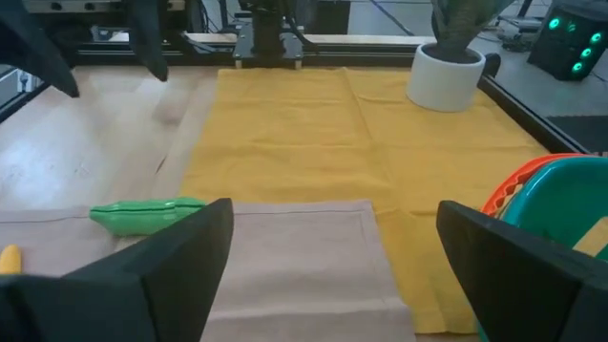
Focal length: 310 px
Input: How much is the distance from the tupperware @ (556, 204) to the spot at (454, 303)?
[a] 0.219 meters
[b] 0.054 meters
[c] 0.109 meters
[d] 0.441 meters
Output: [c] 0.109 meters
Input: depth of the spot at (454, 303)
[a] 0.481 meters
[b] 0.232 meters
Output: [b] 0.232 meters
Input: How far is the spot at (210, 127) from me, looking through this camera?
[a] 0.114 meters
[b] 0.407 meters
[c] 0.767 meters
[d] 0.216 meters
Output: [b] 0.407 meters
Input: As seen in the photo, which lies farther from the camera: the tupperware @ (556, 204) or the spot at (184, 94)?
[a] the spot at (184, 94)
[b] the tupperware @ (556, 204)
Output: [a] the spot at (184, 94)
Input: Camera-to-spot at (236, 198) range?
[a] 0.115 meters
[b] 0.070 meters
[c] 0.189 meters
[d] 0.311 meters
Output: [d] 0.311 meters
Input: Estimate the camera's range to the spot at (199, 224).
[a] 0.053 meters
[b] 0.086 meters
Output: [b] 0.086 meters
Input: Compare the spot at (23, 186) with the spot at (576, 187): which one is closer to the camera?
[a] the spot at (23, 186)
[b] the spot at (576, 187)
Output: [b] the spot at (576, 187)
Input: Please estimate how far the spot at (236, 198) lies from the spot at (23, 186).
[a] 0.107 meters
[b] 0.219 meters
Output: [b] 0.219 meters
